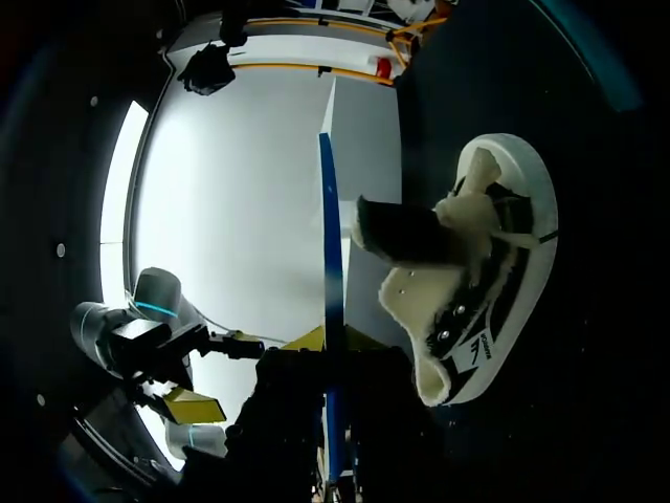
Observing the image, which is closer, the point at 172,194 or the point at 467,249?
the point at 467,249

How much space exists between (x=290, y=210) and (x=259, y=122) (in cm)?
79.5

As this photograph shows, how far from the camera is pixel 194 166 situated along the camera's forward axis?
1456mm

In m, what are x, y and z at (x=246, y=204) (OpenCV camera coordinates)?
(-0.683, -0.331, 1.550)

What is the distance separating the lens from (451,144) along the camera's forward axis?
0.238 m

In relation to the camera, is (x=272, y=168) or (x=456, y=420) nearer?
(x=456, y=420)

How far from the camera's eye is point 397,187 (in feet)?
1.275

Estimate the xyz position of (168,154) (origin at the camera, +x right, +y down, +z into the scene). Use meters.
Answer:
(-1.507, -0.840, 1.409)

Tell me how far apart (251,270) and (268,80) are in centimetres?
165.8

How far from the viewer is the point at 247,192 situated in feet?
5.061

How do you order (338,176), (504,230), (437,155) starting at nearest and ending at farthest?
(504,230) → (437,155) → (338,176)

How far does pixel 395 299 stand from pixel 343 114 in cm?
35.6

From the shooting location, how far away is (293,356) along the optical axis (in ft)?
0.245

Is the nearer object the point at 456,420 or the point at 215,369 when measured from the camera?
the point at 456,420

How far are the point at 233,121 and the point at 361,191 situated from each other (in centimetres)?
170.5

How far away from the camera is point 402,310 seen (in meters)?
0.183

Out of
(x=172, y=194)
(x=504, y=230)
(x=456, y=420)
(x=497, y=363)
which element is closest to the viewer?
(x=504, y=230)

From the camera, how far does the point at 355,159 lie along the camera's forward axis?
1.230 ft

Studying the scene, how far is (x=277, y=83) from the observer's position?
58.14 inches

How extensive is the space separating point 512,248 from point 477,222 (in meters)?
0.030

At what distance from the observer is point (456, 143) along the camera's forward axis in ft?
0.743

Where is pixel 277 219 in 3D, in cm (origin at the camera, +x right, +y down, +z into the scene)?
(-43.9, -21.8, 159.5)

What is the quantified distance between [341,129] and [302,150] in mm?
1344
